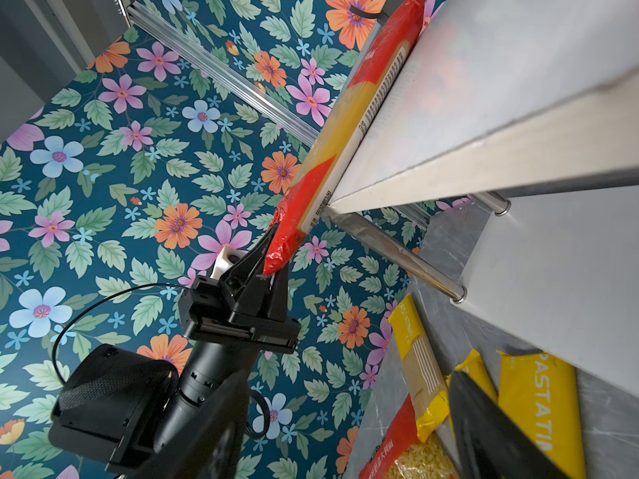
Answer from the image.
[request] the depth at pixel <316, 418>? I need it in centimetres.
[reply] 67.8 cm
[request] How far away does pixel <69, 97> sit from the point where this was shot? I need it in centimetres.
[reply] 66.0 cm
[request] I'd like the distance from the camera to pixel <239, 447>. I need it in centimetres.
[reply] 8.8 cm
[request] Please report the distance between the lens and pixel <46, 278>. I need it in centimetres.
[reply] 59.2 cm
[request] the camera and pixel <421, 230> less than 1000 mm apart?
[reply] yep
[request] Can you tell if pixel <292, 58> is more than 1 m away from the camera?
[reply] nope
